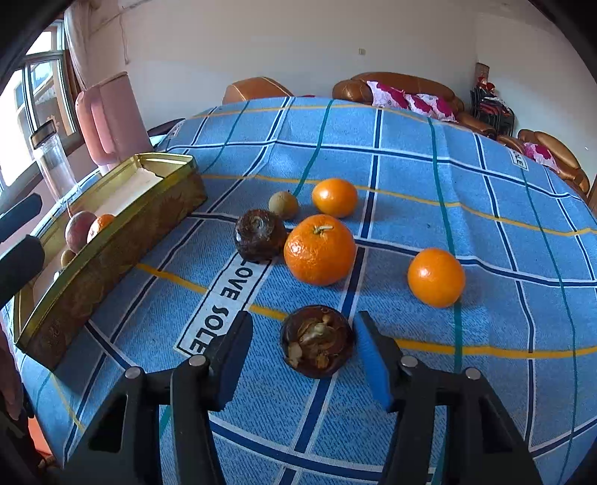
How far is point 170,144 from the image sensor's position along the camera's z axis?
36.0 cm

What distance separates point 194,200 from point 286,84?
8.097ft

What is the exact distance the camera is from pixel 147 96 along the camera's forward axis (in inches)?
59.00

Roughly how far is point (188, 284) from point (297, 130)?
25.9 cm

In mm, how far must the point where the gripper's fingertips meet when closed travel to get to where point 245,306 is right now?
42

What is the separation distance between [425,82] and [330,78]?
1.284 meters

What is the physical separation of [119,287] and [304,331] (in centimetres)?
17.9

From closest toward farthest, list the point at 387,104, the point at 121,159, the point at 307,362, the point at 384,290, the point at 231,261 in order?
the point at 307,362 < the point at 384,290 < the point at 231,261 < the point at 121,159 < the point at 387,104

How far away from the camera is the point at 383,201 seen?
212 millimetres

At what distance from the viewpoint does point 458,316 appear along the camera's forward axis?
0.410 ft

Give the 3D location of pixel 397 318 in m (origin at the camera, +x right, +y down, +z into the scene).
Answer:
(0.061, 0.039, 0.132)

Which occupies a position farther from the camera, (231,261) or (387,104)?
(387,104)

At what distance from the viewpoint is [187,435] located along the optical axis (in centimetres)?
4.0

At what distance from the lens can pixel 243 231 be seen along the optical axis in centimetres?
16.5

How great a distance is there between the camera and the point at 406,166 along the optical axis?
246 mm

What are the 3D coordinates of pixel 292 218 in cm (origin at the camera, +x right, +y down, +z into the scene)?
(-0.8, -3.5, 20.5)

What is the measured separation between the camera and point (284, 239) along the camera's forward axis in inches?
6.63

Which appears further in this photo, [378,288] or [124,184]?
[124,184]

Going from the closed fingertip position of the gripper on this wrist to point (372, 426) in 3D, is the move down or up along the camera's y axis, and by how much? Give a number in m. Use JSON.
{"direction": "down", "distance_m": 0.051}

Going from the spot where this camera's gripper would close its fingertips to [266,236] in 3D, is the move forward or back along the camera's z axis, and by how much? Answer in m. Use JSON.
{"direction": "forward", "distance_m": 0.032}

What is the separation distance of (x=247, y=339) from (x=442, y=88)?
3.573 metres

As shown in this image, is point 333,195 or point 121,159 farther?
point 121,159

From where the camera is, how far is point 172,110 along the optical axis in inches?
68.37

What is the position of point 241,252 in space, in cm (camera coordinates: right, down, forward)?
(-4.4, -0.3, 16.7)

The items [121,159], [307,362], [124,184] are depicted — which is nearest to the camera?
[307,362]

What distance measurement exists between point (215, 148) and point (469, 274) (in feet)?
1.243

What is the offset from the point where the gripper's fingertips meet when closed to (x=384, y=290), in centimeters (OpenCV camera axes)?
(5.6, -1.4, 1.8)
